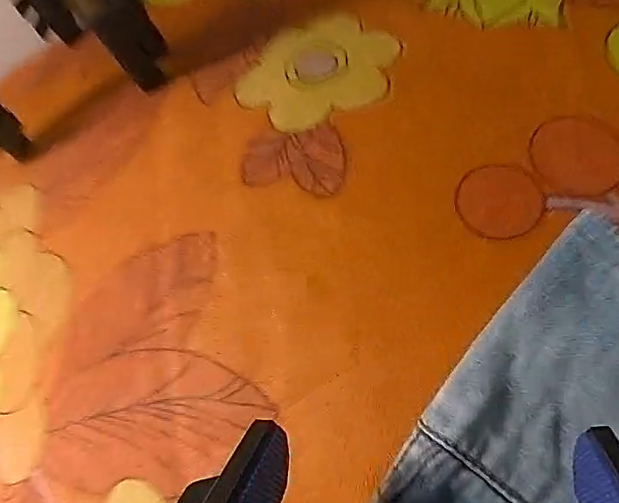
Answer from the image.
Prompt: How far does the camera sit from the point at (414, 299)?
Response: about 176 millimetres

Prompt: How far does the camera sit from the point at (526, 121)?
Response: about 194 millimetres

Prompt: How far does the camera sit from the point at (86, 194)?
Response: about 244 millimetres

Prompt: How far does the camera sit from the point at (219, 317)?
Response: about 195 millimetres

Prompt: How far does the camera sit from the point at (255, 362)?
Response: about 183 millimetres

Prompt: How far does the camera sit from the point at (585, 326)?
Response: about 138 millimetres

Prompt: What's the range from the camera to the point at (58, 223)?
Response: about 242 millimetres

